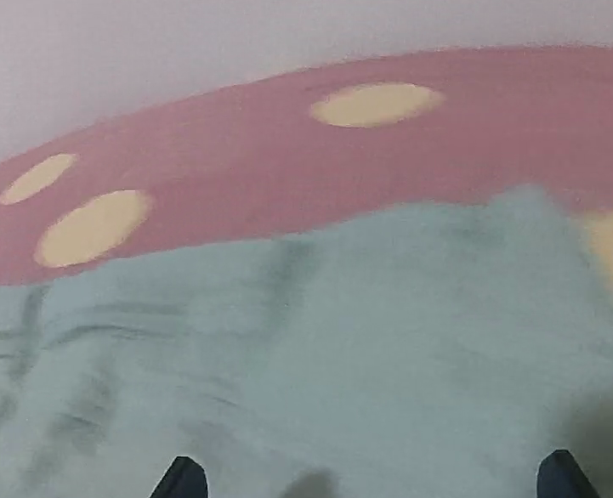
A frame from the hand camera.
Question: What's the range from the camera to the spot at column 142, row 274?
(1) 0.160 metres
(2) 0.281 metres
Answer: 2

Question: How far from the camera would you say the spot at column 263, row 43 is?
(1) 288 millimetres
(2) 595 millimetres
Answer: 2

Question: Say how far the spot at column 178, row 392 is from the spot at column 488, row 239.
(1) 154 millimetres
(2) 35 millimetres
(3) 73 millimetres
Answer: 1

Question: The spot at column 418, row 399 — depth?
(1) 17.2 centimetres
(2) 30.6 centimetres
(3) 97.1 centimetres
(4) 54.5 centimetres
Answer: 1

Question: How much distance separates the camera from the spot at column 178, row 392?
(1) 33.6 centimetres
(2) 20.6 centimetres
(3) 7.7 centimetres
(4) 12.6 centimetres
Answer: 2

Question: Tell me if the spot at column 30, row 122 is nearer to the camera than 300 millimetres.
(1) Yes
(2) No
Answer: 2

